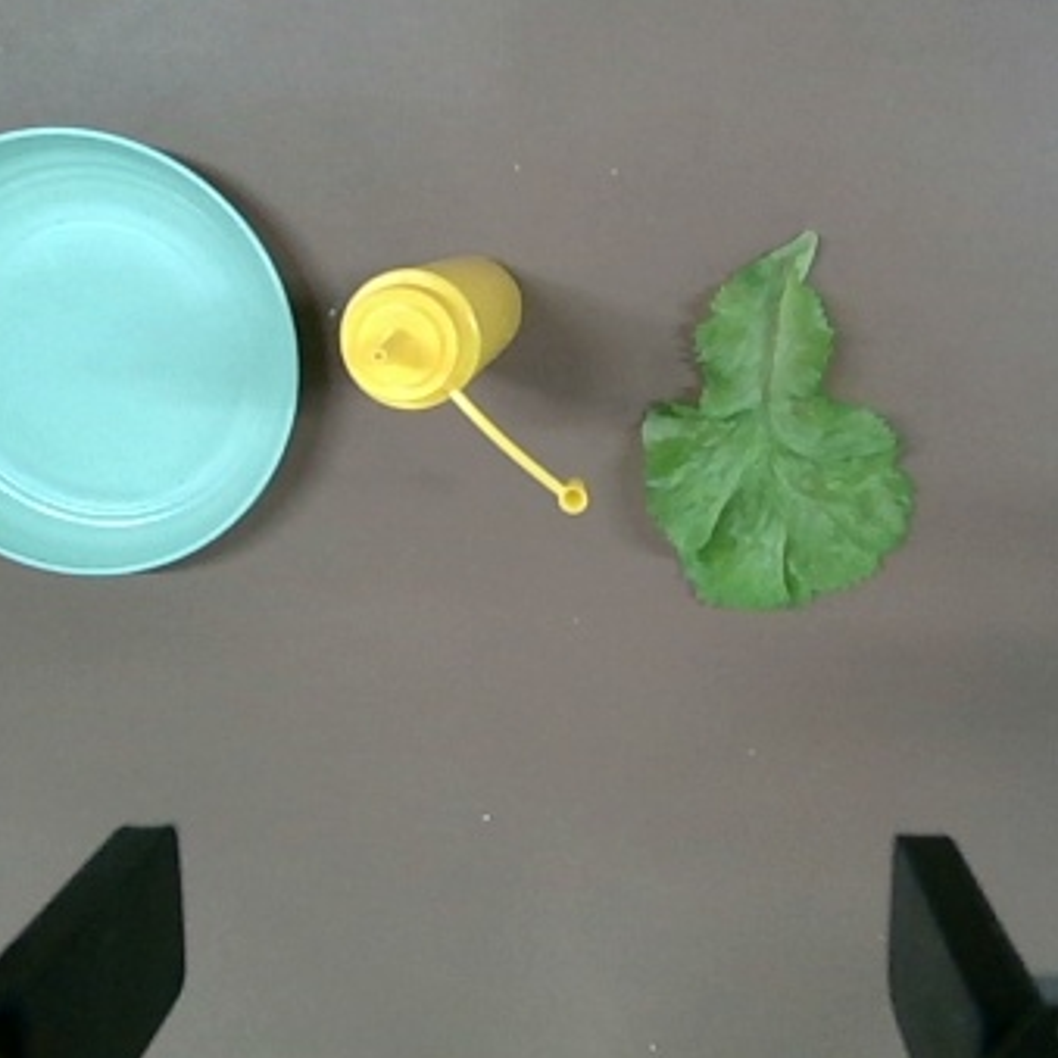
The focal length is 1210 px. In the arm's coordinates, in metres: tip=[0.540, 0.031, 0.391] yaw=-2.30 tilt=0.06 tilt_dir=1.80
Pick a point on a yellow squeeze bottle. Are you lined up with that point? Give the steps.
Yellow squeeze bottle: pixel (422, 329)
Where the gripper would land: (624, 411)
Error right in the picture ≈ -0.060 m
Error up in the picture ≈ 0.052 m
Picture right, in the arm's axes = (cos(yaw), sin(yaw)) = (cos(-2.30), sin(-2.30)) = (-0.666, -0.746)
Picture up, in the arm's axes = (-sin(yaw), cos(yaw)) = (0.746, -0.666)
Move = error right × picture right + error up × picture up = -0.060 × (-0.666, -0.746) + 0.052 × (0.746, -0.666) = (0.079, 0.010) m
Goal = tip + move = (0.540, 0.031) + (0.079, 0.010) = (0.619, 0.041) m
Distance to move = √(0.079² + 0.010²) = 0.080 m
Lined up (within 0.02 m)? 0.080 ≥ 0.02, so no
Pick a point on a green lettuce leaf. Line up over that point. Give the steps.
Green lettuce leaf: pixel (778, 479)
Where the gripper would land: (624, 411)
Error right in the picture ≈ 0.070 m
Error up in the picture ≈ -0.030 m
Picture right, in the arm's axes = (cos(yaw), sin(yaw)) = (cos(-2.30), sin(-2.30)) = (-0.666, -0.746)
Picture up, in the arm's axes = (-sin(yaw), cos(yaw)) = (0.746, -0.666)
Move = error right × picture right + error up × picture up = 0.070 × (-0.666, -0.746) + (-0.030) × (0.746, -0.666) = (-0.069, -0.032) m
Goal = tip + move = (0.540, 0.031) + (-0.069, -0.032) = (0.471, -0.001) m
Distance to move = √((-0.069)² + (-0.032)²) = 0.076 m
Lined up before the move (within 0.02 m)? 0.076 ≥ 0.02, so no
